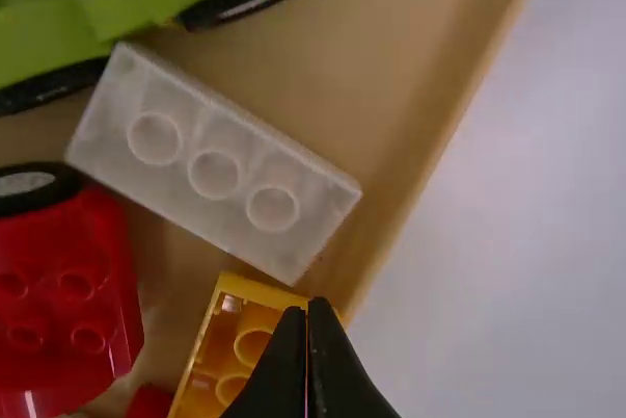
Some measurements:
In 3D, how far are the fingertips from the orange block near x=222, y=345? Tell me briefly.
1.3 inches in a straight line.
